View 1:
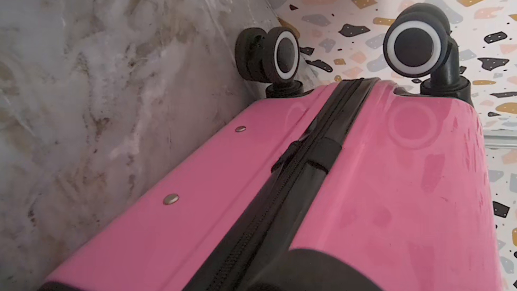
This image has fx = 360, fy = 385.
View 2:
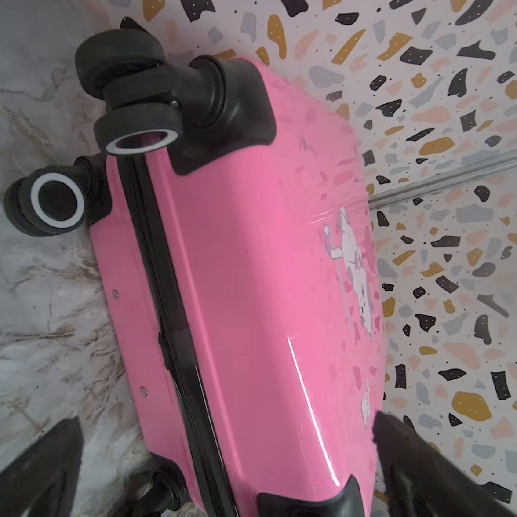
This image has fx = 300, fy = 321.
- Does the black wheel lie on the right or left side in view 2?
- left
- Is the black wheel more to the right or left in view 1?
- right
